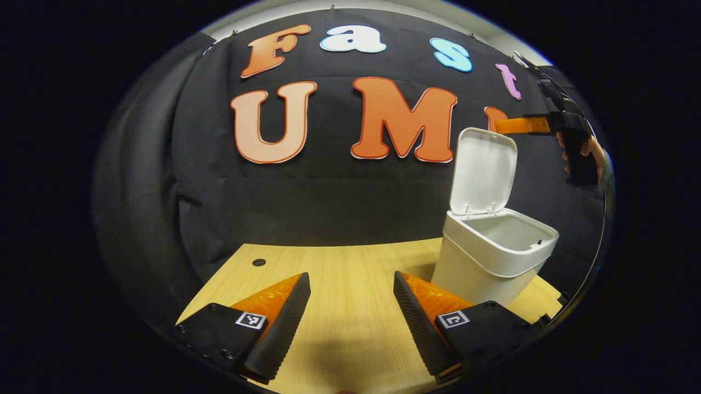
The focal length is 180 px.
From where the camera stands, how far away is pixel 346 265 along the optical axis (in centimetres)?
54.2

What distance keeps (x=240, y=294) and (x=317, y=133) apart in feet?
1.905

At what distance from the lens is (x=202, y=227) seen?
19.06 inches

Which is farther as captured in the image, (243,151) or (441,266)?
(243,151)

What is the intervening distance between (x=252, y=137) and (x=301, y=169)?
0.202 metres

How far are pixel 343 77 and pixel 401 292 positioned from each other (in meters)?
0.586

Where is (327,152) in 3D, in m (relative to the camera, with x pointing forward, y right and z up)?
(0.496, -0.065, 0.159)

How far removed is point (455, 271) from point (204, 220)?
0.783 metres

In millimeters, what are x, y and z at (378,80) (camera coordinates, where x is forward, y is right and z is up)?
(415, 89, 422)

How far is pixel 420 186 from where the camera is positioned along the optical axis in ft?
1.841

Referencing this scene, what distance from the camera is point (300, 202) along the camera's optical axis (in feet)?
1.806

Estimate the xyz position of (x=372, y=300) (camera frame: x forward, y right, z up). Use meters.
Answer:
(0.391, 0.059, -0.298)

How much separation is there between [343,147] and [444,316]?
50.1 centimetres

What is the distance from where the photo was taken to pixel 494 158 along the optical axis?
0.272 meters

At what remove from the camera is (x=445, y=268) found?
11.81 inches

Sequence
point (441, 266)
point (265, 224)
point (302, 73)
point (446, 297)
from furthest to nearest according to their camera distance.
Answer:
1. point (265, 224)
2. point (302, 73)
3. point (441, 266)
4. point (446, 297)

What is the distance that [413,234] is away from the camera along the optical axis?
0.635m

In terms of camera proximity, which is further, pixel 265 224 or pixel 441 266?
pixel 265 224

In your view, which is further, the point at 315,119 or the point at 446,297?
the point at 315,119

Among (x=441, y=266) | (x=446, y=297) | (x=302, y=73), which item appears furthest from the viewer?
(x=302, y=73)

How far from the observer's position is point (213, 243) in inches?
20.59

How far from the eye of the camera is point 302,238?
60.8 centimetres

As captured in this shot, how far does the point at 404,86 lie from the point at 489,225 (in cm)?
51.5
